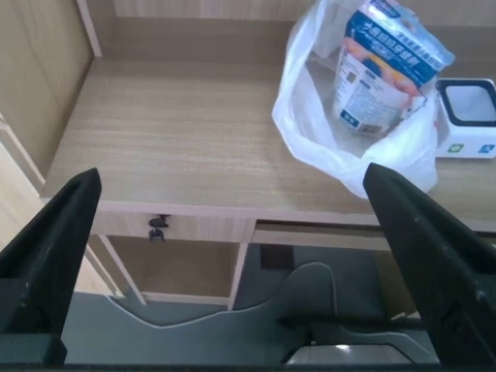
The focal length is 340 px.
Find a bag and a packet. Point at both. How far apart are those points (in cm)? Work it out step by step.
Bag: at (386, 153), depth ≈ 41.0 cm
Packet: at (393, 56), depth ≈ 45.0 cm
Gap in the image plane ≈ 13.8 cm
Depth gap = 45.0 − 41.0 = 4.0 cm
Distance = √(gap in the image plane² + depth gap²) = √(13.8² + 4.0²) = 14.4 cm
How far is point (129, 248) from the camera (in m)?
0.85
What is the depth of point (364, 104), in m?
0.50
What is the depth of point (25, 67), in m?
0.47
